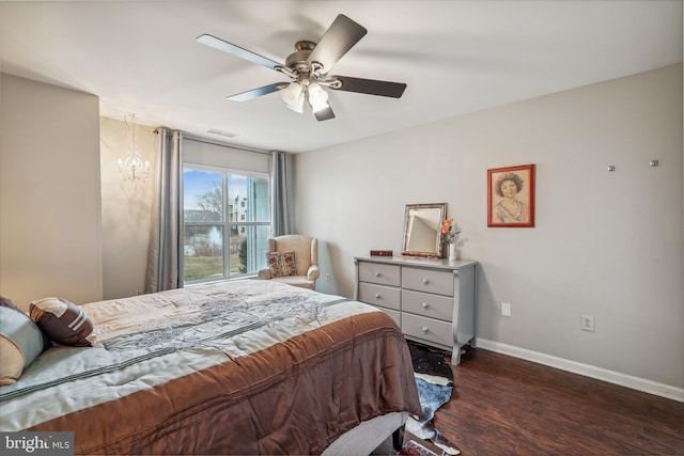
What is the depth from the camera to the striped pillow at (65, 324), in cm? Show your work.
Edge pixels: (31, 319), (90, 319)
True size across the line of sight ≈ 26.2 cm
Size in the image = 90 - 31 = 59 px
Focal length ≈ 300 px
Distance = focal length * true size / size in the image = 300 * 26.2 / 59 = 133.2 cm
